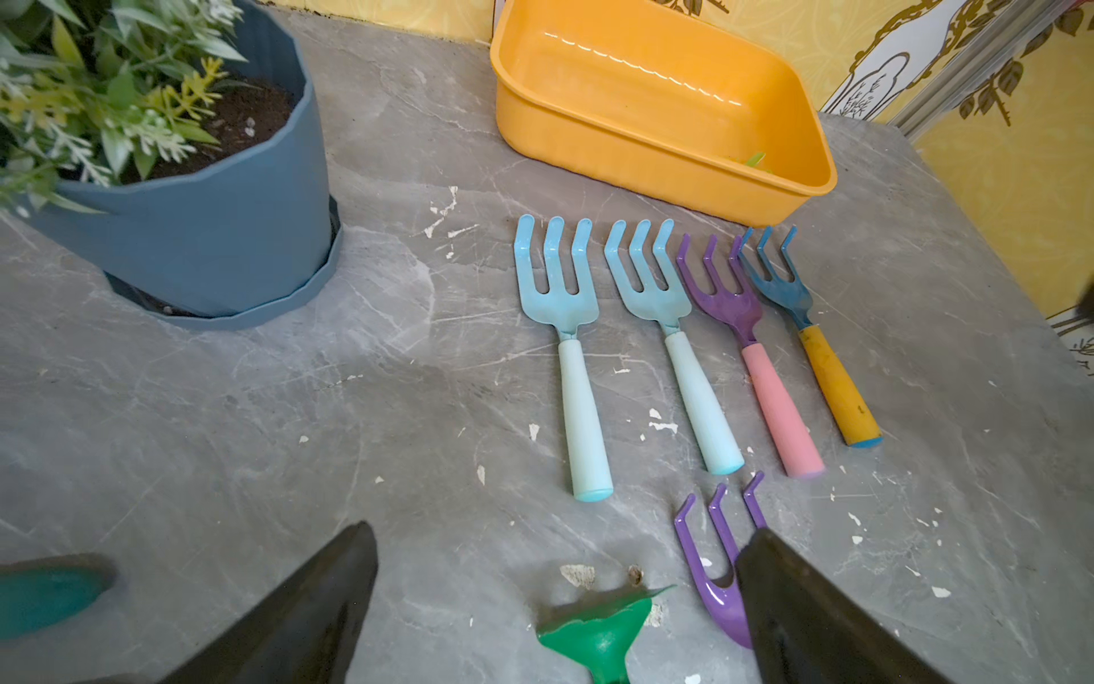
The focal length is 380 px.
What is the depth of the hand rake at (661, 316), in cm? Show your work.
True size ≈ 19.3 cm
Opposite edges: (635, 228), (704, 462)
Apparent size = √((704 - 635)² + (462 - 228)²) = 244 px
Distance = focal length × true size / apparent size = 380 × 19.3 / 244 = 30.1 cm
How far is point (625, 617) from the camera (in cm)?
21.2
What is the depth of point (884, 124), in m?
0.638
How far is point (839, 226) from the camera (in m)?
0.470
